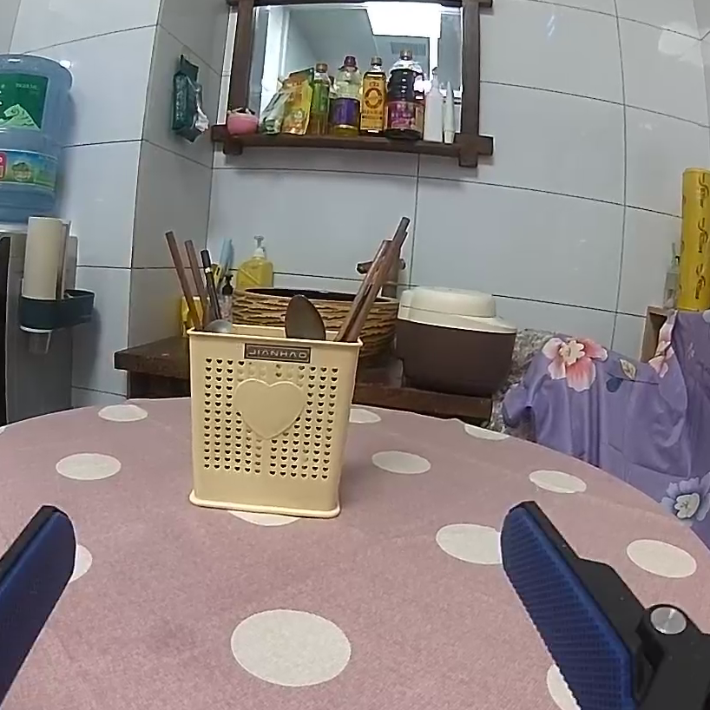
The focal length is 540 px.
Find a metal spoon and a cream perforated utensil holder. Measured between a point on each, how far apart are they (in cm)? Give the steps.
Metal spoon: pixel (302, 315), depth ~ 47.1 cm
Cream perforated utensil holder: pixel (269, 424), depth ~ 43.4 cm
Offset in the image plane ~ 9.5 cm
Depth offset = 47.1 - 43.4 = 3.7 cm
Distance = sqrt(offset in the image plane**2 + depth offset**2) = sqrt(9.5**2 + 3.7**2) = 10.2 cm
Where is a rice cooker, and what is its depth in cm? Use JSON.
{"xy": [450, 337], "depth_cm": 90.8}
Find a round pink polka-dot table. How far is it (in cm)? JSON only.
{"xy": [288, 647], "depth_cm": 27.5}
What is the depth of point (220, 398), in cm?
43.3
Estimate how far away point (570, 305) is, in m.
1.287
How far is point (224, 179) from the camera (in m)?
1.484
